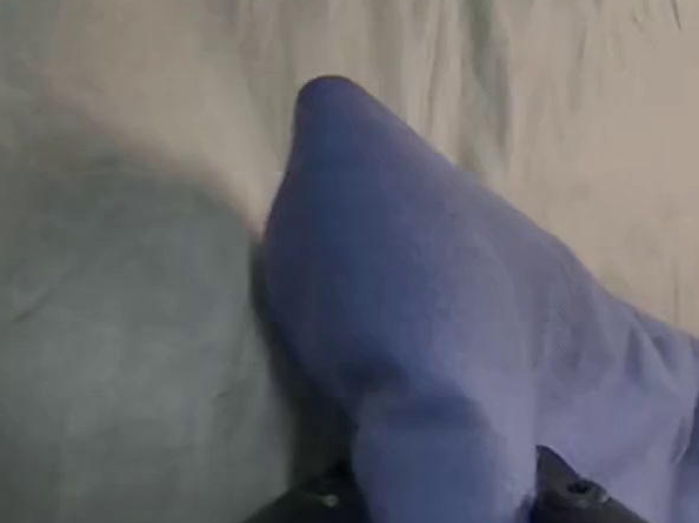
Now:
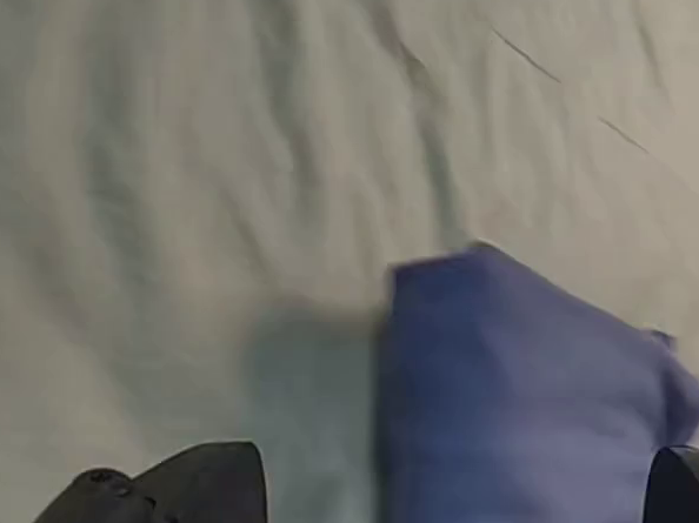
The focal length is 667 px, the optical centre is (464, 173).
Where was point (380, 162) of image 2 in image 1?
out of view
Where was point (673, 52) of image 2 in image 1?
out of view
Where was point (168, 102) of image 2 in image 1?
out of view
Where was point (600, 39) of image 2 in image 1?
out of view
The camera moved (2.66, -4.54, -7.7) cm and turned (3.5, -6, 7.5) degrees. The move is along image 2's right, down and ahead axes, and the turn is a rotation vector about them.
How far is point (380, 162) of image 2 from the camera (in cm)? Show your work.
In image 1: out of view, so can't triangulate
Depth by eye ≈ 24.2 cm
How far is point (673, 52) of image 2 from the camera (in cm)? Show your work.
In image 1: out of view, so can't triangulate
Depth by eye ≈ 59.8 cm
